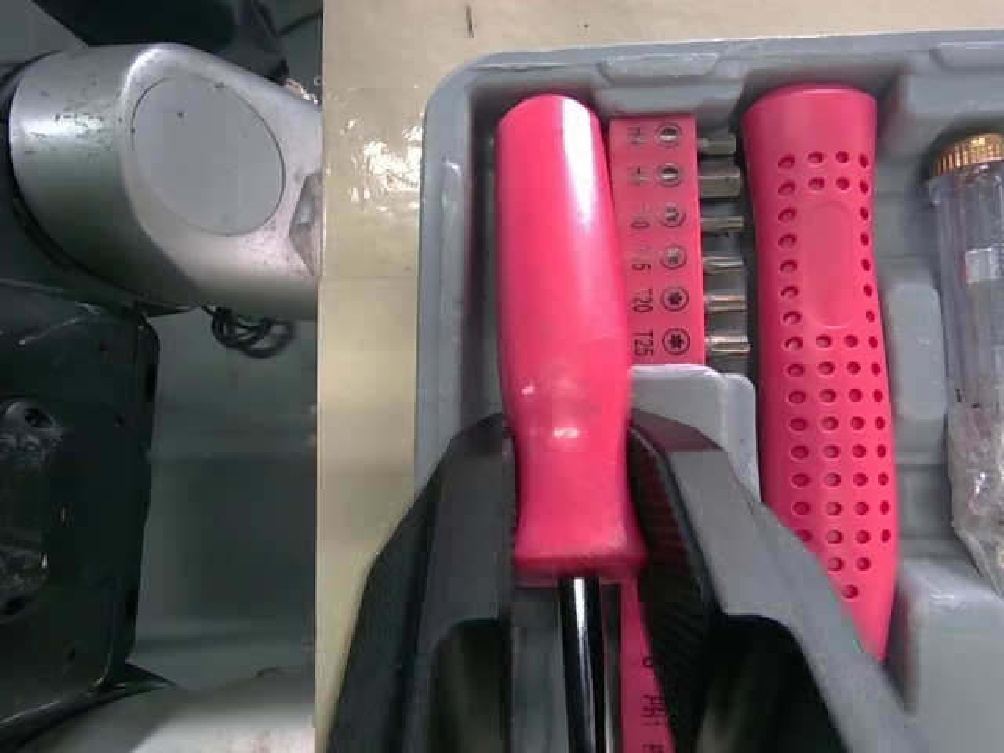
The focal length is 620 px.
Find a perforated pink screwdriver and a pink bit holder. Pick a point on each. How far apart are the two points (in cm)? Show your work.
Perforated pink screwdriver: at (816, 281), depth ≈ 11.0 cm
Pink bit holder: at (675, 234), depth ≈ 11.4 cm
Offset across the image ≈ 2.6 cm
Depth offset = 11.4 − 11.0 = 0.4 cm
Straight-line distance = √(offset across the image² + depth offset²) = √(2.6² + 0.4²) = 2.6 cm
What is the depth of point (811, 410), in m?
0.107
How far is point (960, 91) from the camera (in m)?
0.112
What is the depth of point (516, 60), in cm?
11.5
